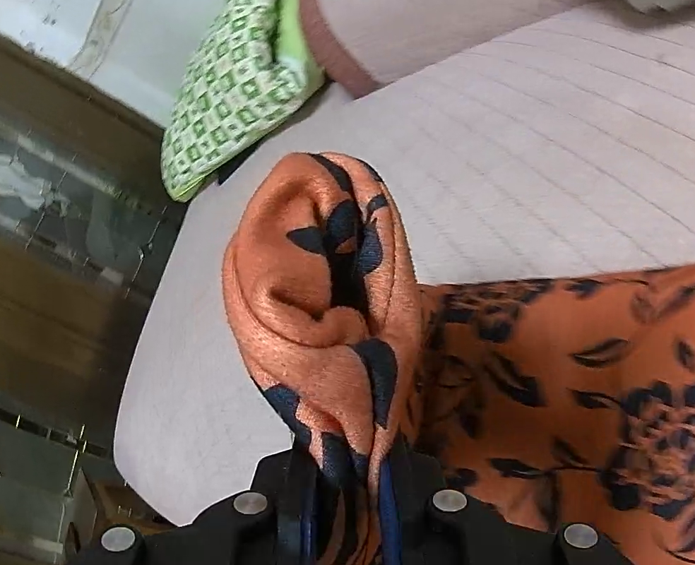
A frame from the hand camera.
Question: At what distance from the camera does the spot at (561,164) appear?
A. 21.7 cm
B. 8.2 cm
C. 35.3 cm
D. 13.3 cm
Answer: C.

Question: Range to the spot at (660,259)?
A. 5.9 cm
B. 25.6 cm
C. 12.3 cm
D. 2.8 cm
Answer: B.

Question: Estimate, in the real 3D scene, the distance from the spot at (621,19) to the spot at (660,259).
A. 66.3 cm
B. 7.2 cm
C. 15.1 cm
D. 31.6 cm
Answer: D.

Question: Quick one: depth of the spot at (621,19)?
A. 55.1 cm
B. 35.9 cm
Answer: B.

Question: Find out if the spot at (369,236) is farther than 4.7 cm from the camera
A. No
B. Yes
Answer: B.

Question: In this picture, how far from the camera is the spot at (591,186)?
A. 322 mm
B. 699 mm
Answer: A.

